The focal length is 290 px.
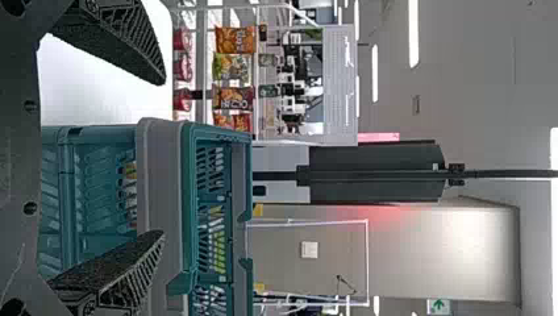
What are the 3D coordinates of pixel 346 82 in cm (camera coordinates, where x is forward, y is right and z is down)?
(165.4, 39.3, -43.3)

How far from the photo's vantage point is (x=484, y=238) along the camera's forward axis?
210.4cm

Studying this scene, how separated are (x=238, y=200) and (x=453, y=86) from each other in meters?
3.215

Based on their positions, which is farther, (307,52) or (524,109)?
(307,52)

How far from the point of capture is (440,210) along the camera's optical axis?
2.143m

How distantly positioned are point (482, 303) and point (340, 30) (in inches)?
100.62

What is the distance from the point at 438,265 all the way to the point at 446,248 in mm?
143

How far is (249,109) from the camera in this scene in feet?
5.392

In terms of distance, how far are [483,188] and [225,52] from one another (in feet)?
8.069

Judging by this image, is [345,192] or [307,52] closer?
[345,192]

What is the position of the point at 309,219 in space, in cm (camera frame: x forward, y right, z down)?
(224.8, 24.2, 49.1)

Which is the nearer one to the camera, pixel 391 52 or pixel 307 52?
pixel 391 52

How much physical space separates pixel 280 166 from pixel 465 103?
197.5 cm

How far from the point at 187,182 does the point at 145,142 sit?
2.33 inches

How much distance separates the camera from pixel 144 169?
0.954ft

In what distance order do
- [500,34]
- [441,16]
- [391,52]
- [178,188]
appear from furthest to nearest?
[391,52], [441,16], [500,34], [178,188]

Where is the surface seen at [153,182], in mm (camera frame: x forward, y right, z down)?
(291, -129, 26)

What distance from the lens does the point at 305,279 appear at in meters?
2.244

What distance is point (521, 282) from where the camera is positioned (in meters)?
2.044

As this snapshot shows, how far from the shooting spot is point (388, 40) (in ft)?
17.085

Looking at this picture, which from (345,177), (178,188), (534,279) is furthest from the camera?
(534,279)

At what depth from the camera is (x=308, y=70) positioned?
727.9 cm

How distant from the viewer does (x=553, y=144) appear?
175.9cm
